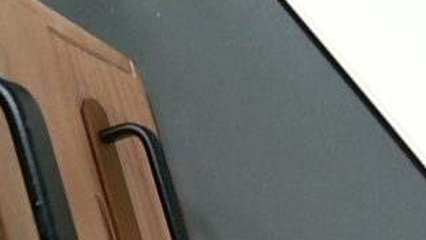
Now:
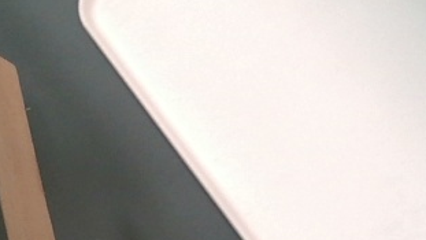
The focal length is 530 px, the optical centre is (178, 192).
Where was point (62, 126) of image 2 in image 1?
[197, 30]
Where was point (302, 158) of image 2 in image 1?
out of view
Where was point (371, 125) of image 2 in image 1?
out of view
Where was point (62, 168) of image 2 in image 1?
[198, 72]
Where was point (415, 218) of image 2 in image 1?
out of view
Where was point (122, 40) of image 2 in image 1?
out of view
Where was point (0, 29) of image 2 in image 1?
out of view
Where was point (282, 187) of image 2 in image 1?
out of view
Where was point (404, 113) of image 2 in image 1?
out of view
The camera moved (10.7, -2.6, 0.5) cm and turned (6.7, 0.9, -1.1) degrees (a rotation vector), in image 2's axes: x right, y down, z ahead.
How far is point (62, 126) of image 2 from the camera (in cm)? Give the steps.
Match in image 1: (197, 30)
Lens distortion: small
Corrected for the turn = (197, 30) rotated by (-6.7, -0.9, 1.1) degrees = (191, 96)
Parallax in x = 191 − 62 = 129 px
Pixels from centre = 191 − 178 = 13 px
Depth = (focal length × move right − pixels from centre × move ahead) / parallax = (530 × 10.7 − 13 × 0.5) / 129 = (5671 − 6.5) / 129 = 5664.5 / 129 = 43.9 cm
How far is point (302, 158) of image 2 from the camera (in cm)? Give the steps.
Match in image 1: out of view, so can't triangulate
Depth by eye ≈ 38.2 cm
